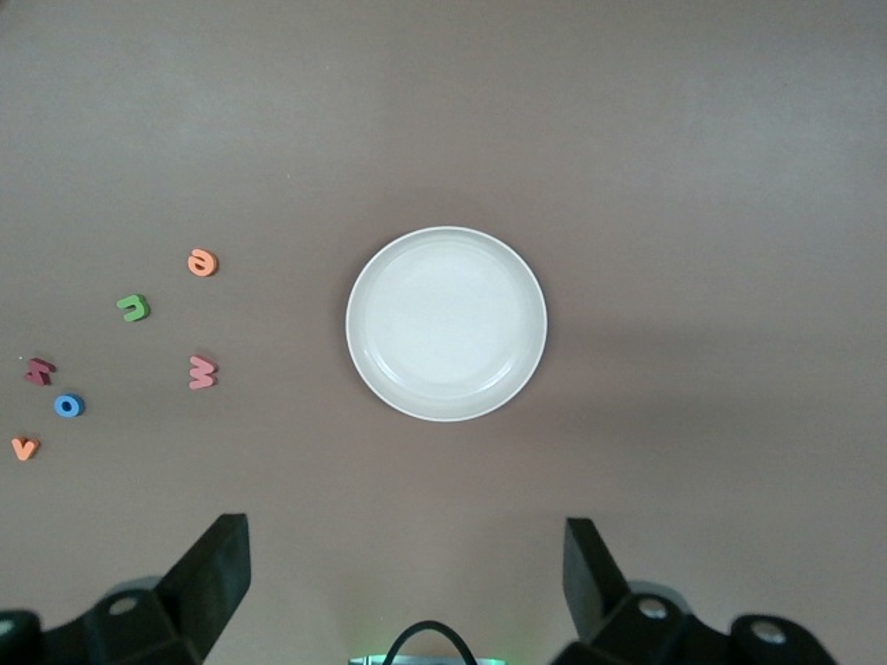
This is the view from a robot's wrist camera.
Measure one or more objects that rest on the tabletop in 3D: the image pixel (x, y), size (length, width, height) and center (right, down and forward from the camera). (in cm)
1. white plate: [444, 323], [19.5, 19.3, 1.9], [0.4, -0.6, 54.6] cm

